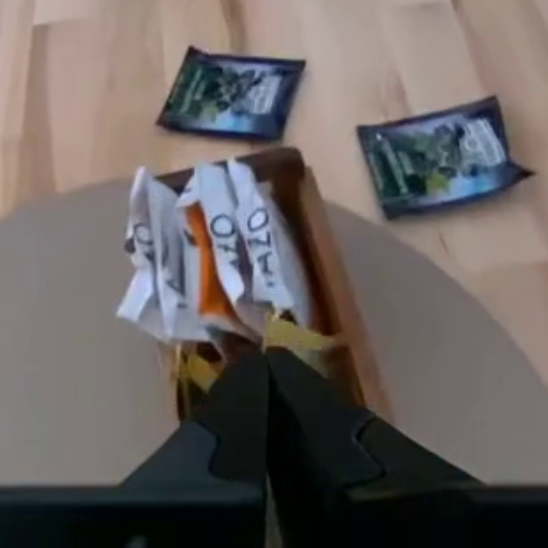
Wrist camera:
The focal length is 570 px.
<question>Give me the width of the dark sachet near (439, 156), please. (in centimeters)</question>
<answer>6.9 centimeters</answer>
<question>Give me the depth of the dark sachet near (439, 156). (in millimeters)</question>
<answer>296 millimeters</answer>
